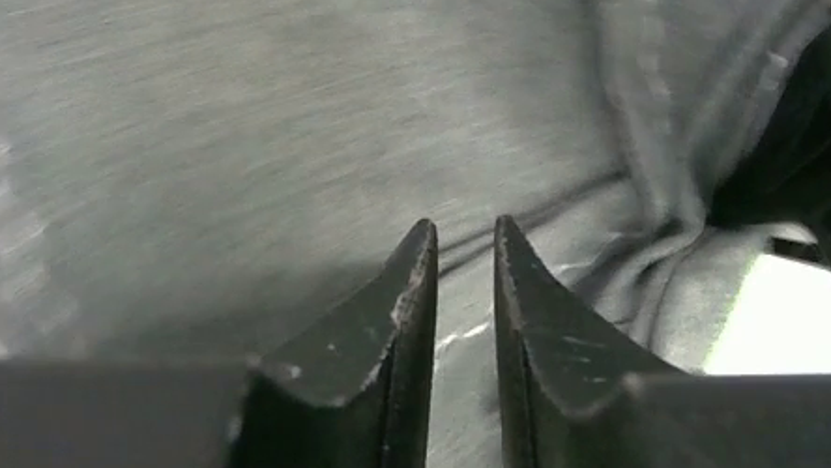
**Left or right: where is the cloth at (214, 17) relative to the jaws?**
left

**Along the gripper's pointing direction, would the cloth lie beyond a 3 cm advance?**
yep

